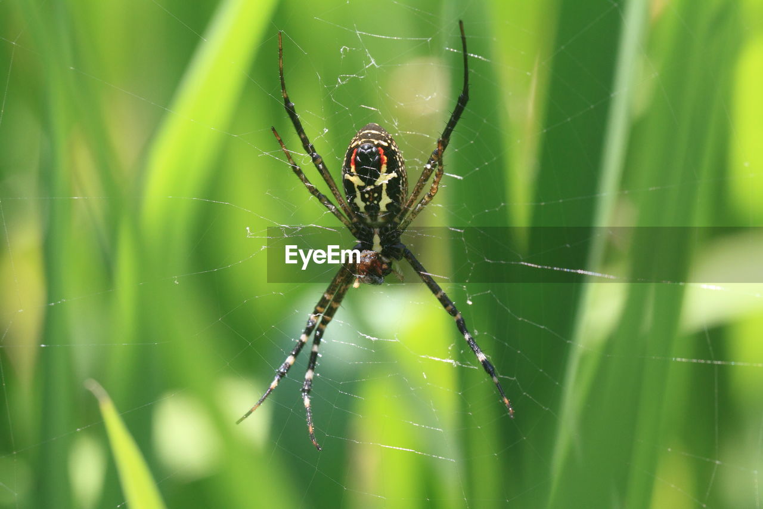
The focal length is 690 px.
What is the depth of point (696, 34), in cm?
9.6
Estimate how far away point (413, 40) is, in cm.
12.0
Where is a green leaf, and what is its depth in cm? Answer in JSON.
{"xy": [126, 454], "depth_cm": 8.5}
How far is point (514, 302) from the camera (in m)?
0.11
